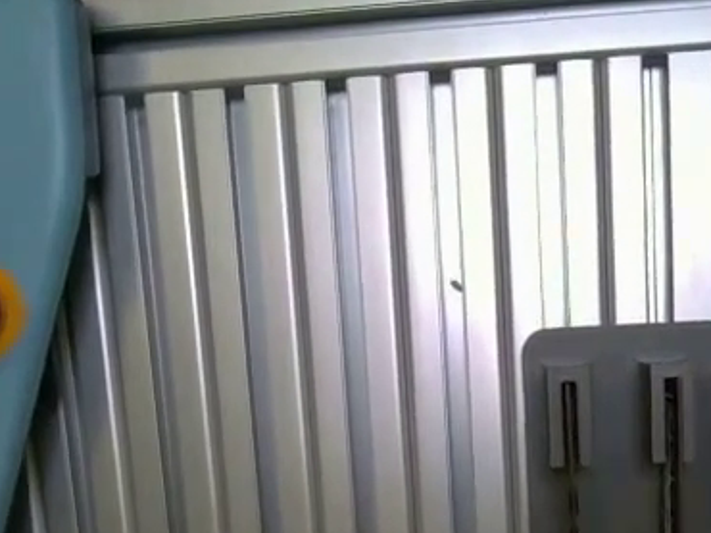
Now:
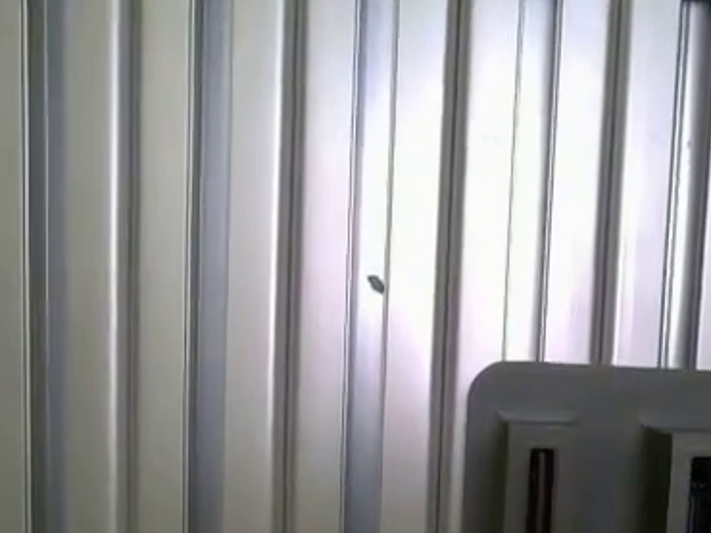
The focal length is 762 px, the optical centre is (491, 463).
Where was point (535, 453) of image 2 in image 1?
[564, 385]
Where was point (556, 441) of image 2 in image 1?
[576, 376]
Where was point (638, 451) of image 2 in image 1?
[634, 379]
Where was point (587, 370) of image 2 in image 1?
[597, 329]
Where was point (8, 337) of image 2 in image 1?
[228, 341]
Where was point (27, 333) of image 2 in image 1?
[239, 337]
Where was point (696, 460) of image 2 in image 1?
[667, 380]
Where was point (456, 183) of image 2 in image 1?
[501, 212]
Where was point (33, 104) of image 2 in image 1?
[231, 192]
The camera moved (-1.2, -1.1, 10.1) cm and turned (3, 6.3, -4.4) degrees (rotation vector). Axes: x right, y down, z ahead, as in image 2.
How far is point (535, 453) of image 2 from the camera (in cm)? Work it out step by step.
Same point in image 1: (564, 385)
Lens distortion: small
Corrected for the turn = (564, 385) rotated by (-3, -6.3, 4.4) degrees = (484, 428)
Shift in x = 484 - 535 = -51 px
Pixels from centre = 484 - 491 = -7 px
Depth = (focal length × move right - pixels from centre × move ahead) / shift = (762 × (-1.2) - (-7) × 10.1) / (-51) = (-914.4 - (-70.7)) / (-51) = -843.7 / (-51) = 16.5 cm
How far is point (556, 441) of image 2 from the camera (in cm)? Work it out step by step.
Same point in image 1: (576, 376)
Lens distortion: small
Corrected for the turn = (576, 376) rotated by (-3, -6.3, 4.4) degrees = (497, 420)
Shift in x = 497 - 556 = -59 px
Pixels from centre = 497 - 491 = 6 px
Depth = (focal length × move right - pixels from centre × move ahead) / shift = (762 × (-1.2) - 6 × 10.1) / (-59) = (-914.4 - 60.6) / (-59) = -975 / (-59) = 16.5 cm
